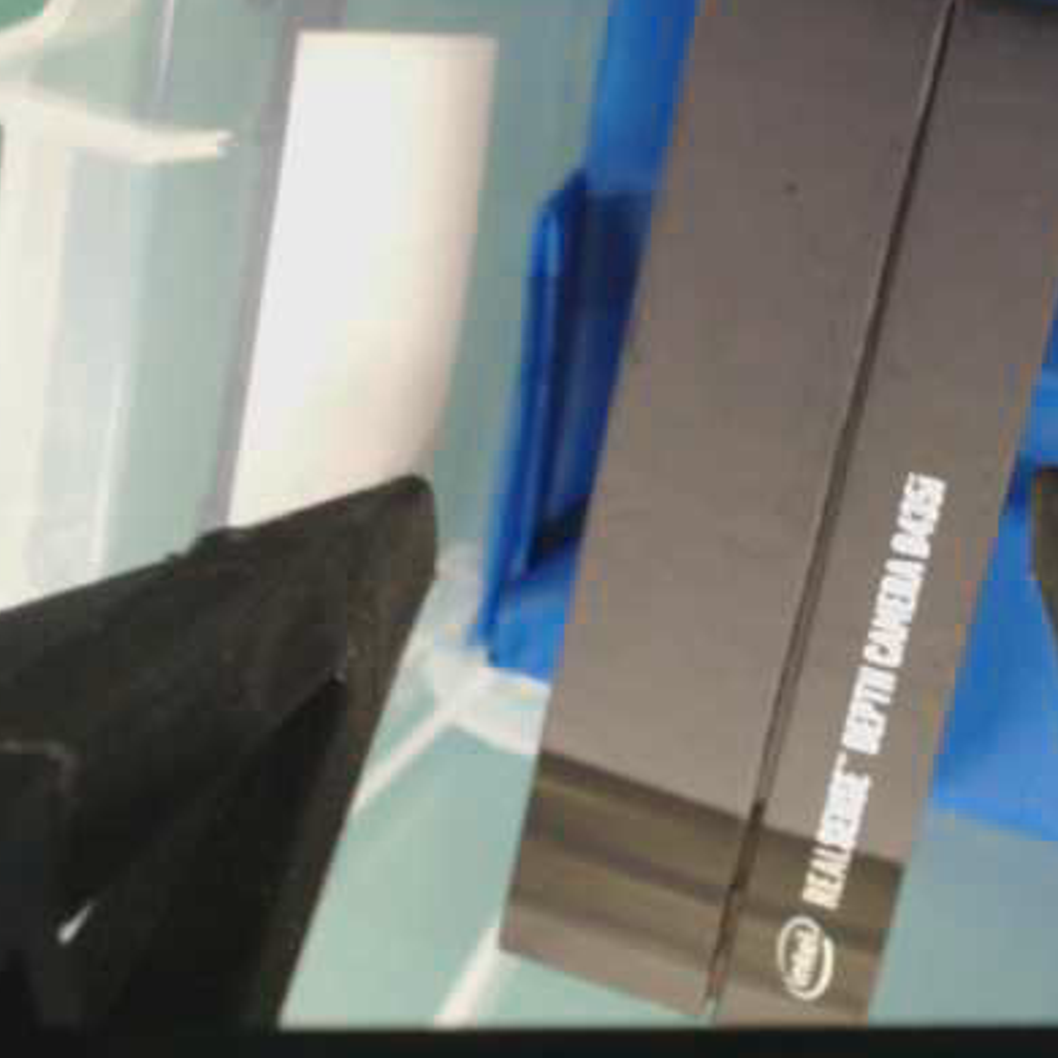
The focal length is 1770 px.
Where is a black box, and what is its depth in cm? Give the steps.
Pixel: (885, 136)
Opposite edges: (607, 443), (991, 539)
Apparent span = sqrt((991 - 607)^2 + (539 - 443)^2) = 396 px
True span: about 5.0 cm
Depth = focal length * true span / apparent span = 1770 * 5.0 / 396 = 22.3 cm
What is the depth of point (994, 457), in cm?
21.7
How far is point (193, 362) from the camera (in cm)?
20.8
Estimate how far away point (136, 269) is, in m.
0.194
